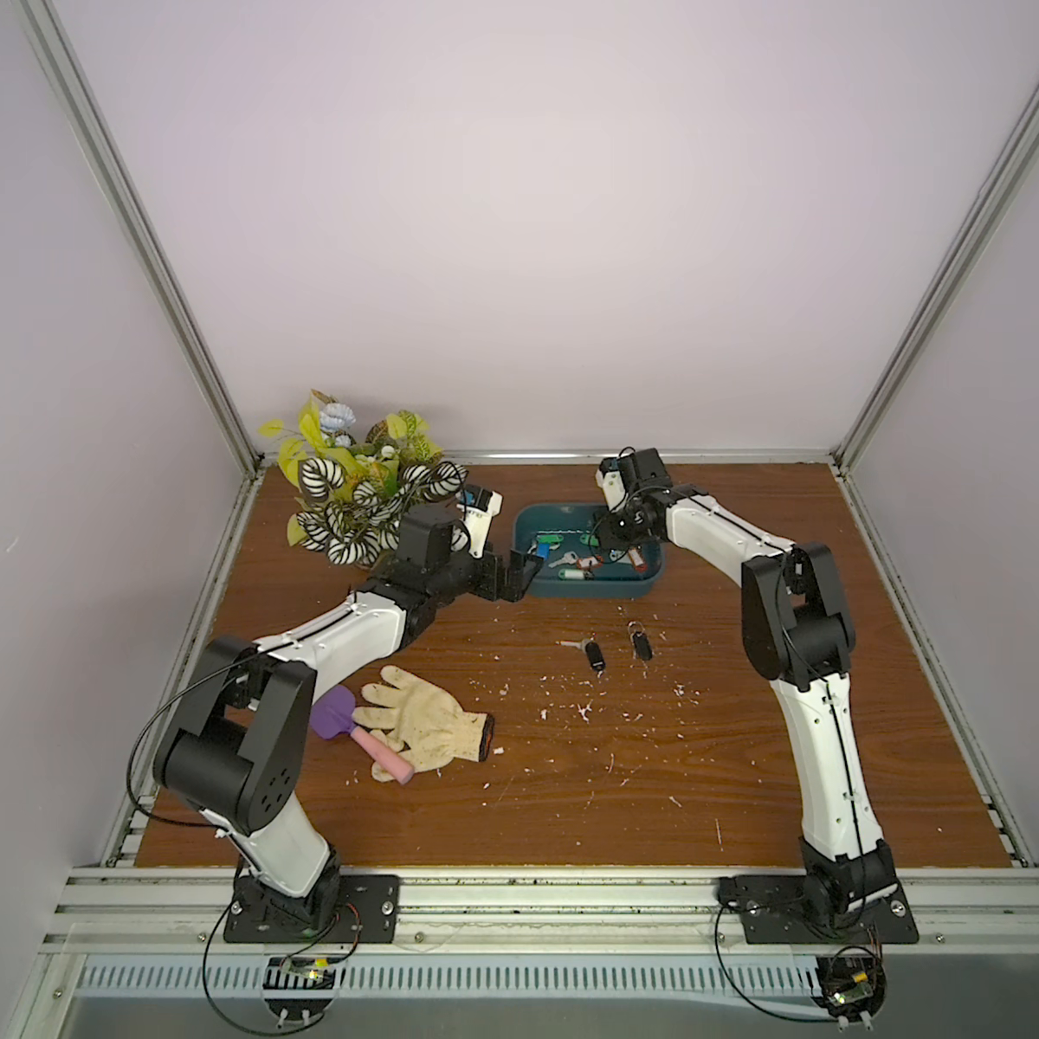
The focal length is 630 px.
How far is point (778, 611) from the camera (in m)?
0.63
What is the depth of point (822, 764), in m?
0.64
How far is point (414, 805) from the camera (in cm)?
83.8
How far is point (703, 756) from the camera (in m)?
0.87
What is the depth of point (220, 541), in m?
1.19
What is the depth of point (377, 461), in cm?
96.9
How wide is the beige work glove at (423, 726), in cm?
10.0
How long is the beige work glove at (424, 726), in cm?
20.4
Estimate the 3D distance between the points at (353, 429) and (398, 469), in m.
0.11
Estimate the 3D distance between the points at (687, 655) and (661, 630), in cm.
5.3
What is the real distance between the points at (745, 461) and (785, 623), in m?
0.70
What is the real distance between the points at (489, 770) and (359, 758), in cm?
17.9
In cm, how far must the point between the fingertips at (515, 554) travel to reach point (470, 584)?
12.3
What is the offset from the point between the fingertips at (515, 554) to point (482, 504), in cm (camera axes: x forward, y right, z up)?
-10.0, -4.3, 7.2
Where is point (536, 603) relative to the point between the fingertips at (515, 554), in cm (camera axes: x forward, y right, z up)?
11.1, 3.5, -8.8
